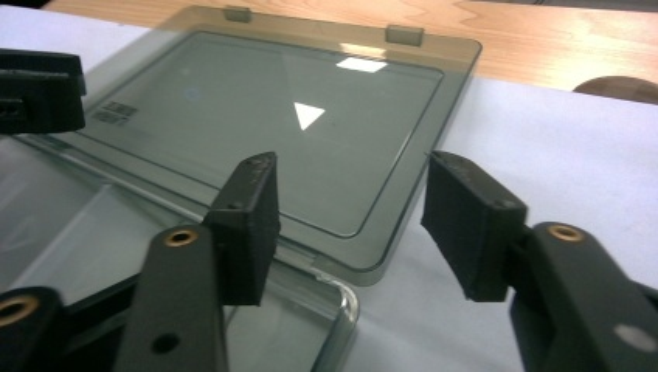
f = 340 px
- distance camera point <269, 92>
Measure in cm. Use a full sentence.
- From the look of it, point <269, 92> is 19.5 cm from the camera.
- closest to cam between point <261, 272> and point <509, 186>? Use a full sentence.
- Between point <261, 272> and point <509, 186>, the one more in the foreground is point <261, 272>.
- Tell me how far into the scene point <171, 140> sits, measured from the camera. Measure in cm. Use a full sentence.
- The camera sees point <171, 140> at a depth of 18.9 cm.
- Who's closer to the camera, point <247, 329> or point <529, 301>? Use a full sentence.
- Between point <529, 301> and point <247, 329>, the nearer to the camera turns out to be point <529, 301>.
- distance from camera to point <500, 172>, in cm? Use a full sentence.
- Relative to the camera, point <500, 172> sits at a depth of 13.9 cm.
